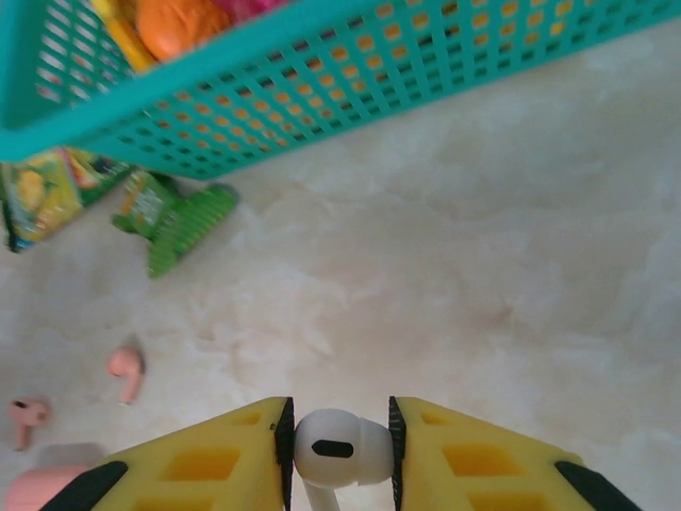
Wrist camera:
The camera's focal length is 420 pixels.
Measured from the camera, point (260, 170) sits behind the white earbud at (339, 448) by 17.1 centimetres.
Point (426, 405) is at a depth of 8.4 centimetres.
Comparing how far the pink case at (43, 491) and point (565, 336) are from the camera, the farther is the pink case at (43, 491).
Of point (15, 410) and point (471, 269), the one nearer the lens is point (471, 269).
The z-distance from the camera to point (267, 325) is 22.2 centimetres.
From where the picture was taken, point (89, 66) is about 22.6 centimetres away.
